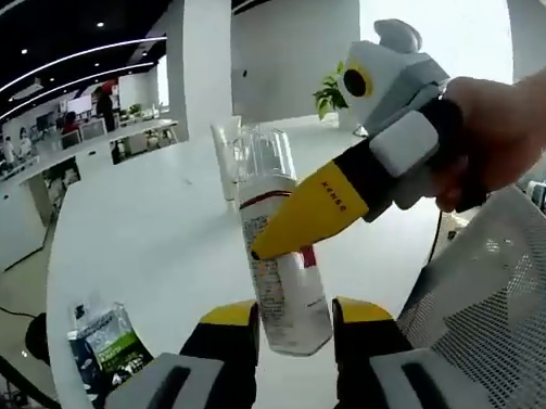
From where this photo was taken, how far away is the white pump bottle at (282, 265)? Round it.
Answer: Roughly 0.1 metres
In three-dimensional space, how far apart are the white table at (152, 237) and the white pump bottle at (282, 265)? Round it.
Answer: Roughly 0.4 metres
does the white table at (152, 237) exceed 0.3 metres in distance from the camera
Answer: Yes
